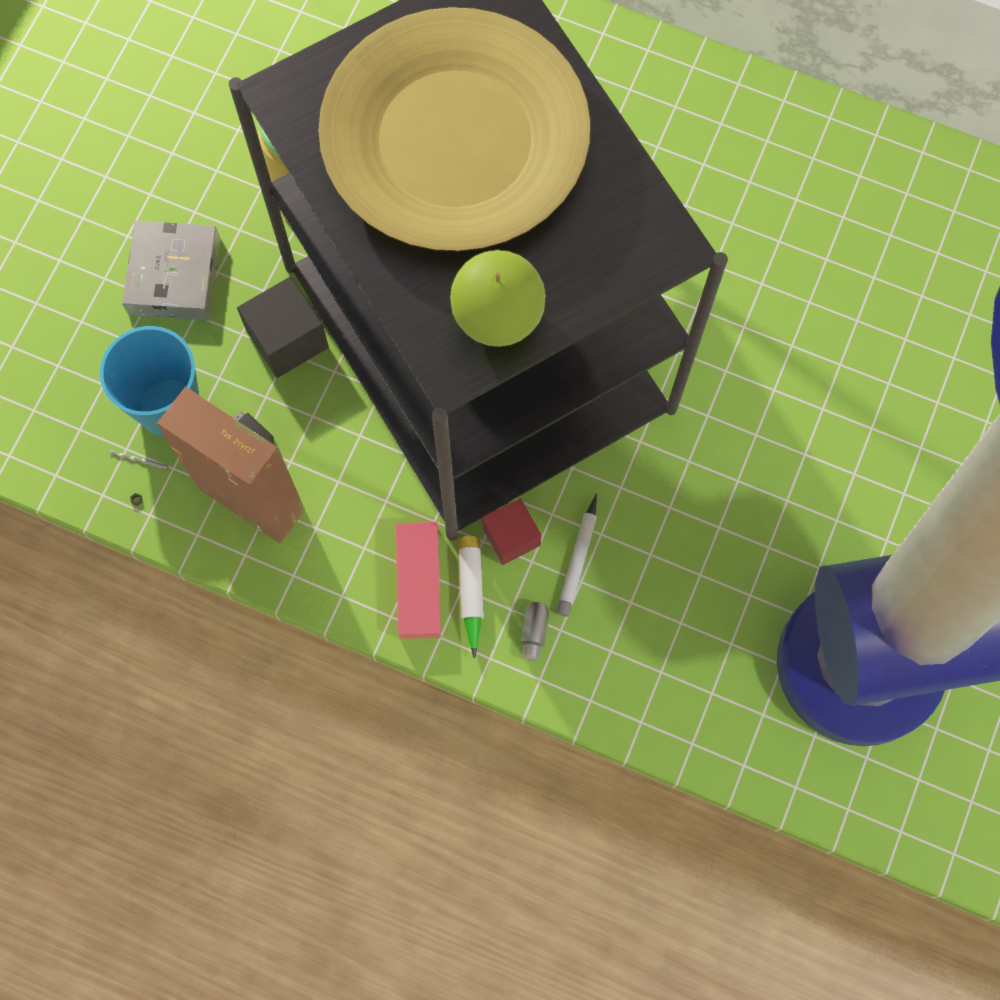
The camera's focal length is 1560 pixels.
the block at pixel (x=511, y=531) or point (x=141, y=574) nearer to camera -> The block at pixel (x=511, y=531)
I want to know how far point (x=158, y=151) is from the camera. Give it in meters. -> Approximately 1.47 m
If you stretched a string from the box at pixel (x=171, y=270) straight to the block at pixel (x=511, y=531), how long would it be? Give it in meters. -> Approximately 0.39 m
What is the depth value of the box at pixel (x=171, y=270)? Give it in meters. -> Approximately 1.41 m
